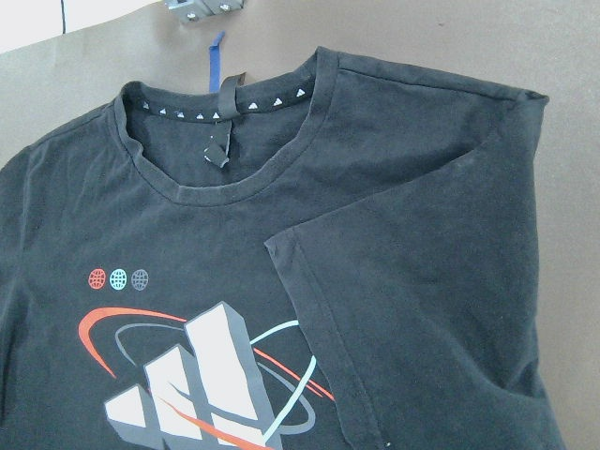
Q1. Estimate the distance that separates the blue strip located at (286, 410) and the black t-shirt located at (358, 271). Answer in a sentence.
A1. The distance separating the blue strip located at (286, 410) and the black t-shirt located at (358, 271) is roughly 0.109 meters.

